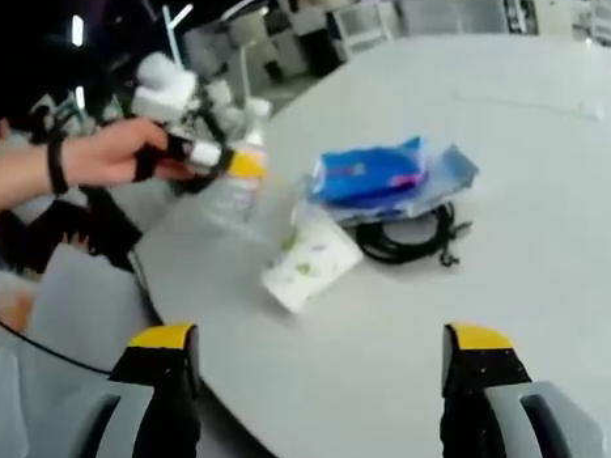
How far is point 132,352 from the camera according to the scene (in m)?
0.079

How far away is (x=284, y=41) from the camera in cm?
334.7

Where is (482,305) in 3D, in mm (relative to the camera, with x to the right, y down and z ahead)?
(143, 66, 188)

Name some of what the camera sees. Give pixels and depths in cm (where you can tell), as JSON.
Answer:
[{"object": "bottle", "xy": [236, 187], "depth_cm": 48.4}, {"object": "round white table", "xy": [560, 210]}]

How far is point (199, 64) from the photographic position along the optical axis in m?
3.838

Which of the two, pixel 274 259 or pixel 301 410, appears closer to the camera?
pixel 301 410

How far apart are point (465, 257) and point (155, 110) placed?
1.132 ft

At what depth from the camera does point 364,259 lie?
273 millimetres

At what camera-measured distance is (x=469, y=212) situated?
0.253 metres

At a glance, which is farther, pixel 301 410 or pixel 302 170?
pixel 302 170

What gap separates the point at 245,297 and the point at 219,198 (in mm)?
243

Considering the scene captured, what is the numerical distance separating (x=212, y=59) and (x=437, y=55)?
447.1 cm

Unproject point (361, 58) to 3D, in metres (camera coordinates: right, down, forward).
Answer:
(0.194, -0.587, 0.815)

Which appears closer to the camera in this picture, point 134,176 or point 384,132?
point 134,176

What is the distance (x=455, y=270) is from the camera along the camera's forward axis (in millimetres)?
221

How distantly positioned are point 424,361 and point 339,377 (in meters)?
0.068

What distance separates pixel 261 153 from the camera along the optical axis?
0.333 metres

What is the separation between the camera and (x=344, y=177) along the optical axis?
0.331 m
